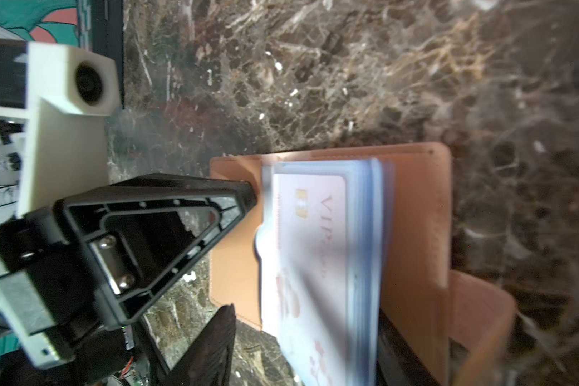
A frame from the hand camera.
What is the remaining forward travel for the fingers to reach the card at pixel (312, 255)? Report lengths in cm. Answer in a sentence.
Counting only the direction the gripper points, the card at pixel (312, 255) is ahead of the jaw tips by 1.1 centimetres.
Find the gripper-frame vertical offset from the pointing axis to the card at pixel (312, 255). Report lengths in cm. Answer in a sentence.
The up/down move of the end effector in its own frame that lines it up with the card at pixel (312, 255) is 2.0 centimetres up.
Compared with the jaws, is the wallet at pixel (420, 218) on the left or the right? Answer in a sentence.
Measured against the claw, the wallet at pixel (420, 218) lies right.
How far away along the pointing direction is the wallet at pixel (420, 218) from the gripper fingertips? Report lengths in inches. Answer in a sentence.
Depth-wise, along the approach, the wallet at pixel (420, 218) lies in front of the fingers by 0.3 inches.
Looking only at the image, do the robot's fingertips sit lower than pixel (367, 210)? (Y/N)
Y.
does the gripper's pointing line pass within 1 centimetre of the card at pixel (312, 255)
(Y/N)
N
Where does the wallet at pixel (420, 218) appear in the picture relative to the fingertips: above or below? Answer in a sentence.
The wallet at pixel (420, 218) appears above the fingertips in the picture.
